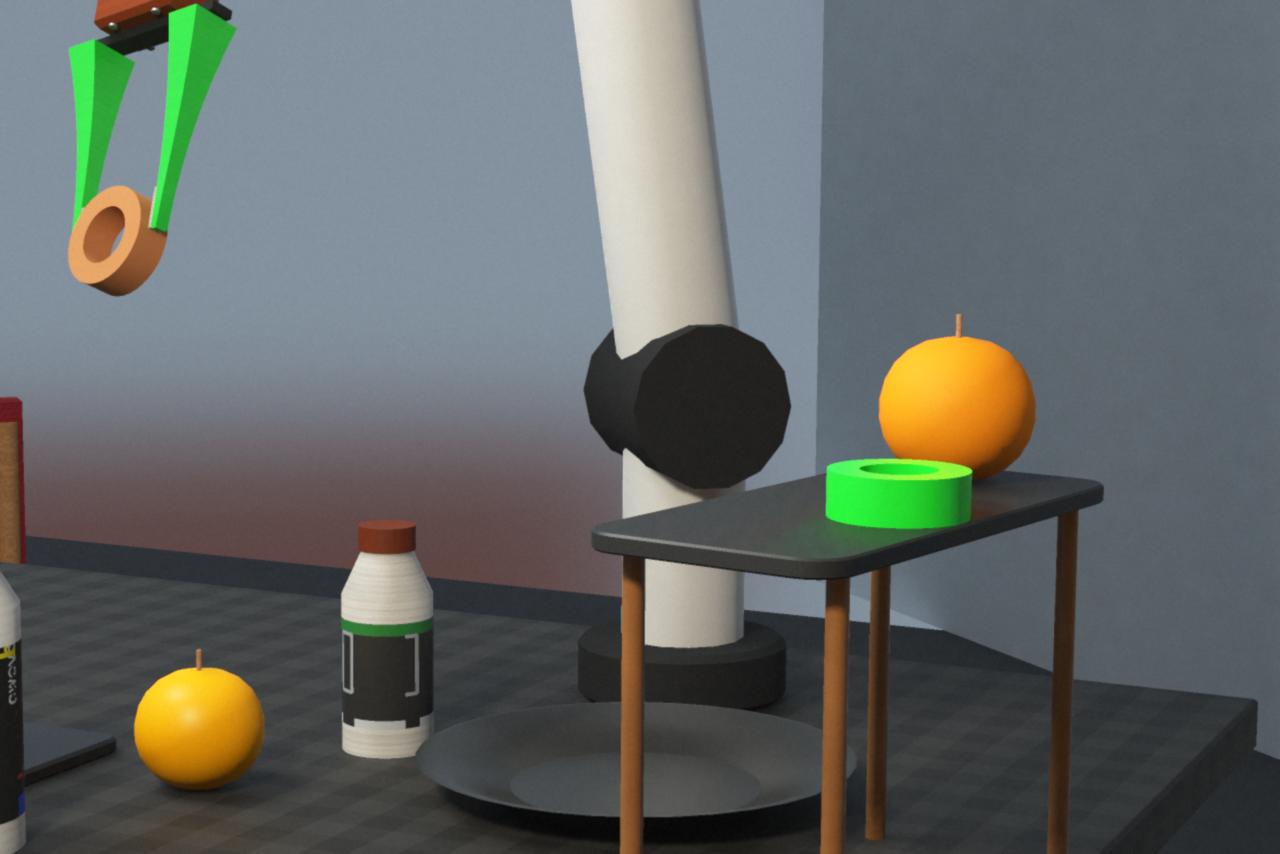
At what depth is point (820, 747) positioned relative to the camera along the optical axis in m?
1.242

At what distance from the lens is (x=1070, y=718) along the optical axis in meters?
1.082

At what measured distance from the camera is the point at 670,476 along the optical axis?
135.2cm

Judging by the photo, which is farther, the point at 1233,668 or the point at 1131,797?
the point at 1233,668

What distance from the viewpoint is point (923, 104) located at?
19.045 ft

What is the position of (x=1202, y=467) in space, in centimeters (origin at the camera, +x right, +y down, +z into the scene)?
(110.9, 8.0, 486.3)

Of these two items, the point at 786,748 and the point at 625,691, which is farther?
the point at 786,748

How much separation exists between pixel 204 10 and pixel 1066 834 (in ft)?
2.019

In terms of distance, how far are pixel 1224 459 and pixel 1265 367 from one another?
223 millimetres

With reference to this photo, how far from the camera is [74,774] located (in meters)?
1.241

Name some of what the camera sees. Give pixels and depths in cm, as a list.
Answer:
- bottle (387, 645): 126.9 cm
- plate (587, 763): 125.5 cm

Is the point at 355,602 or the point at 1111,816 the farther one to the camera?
the point at 355,602

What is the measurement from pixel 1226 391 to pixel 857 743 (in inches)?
142.56

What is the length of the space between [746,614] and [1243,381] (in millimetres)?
1632

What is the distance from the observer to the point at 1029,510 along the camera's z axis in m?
1.015

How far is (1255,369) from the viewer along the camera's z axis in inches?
184.87

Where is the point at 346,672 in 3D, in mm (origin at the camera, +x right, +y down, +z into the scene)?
(-153, 128, 1282)

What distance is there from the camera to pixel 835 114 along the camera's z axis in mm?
6211
